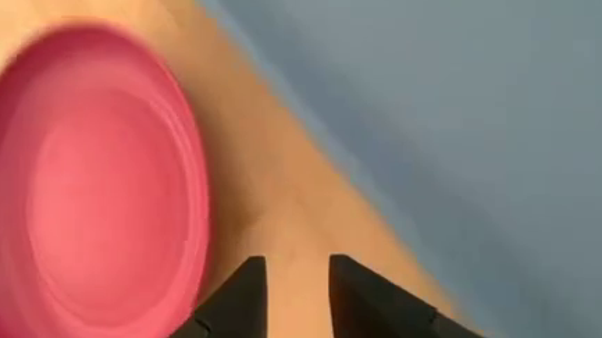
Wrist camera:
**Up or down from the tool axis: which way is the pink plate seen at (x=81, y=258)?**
Down

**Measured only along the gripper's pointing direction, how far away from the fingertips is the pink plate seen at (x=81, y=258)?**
20.1 centimeters

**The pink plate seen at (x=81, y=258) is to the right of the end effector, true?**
No

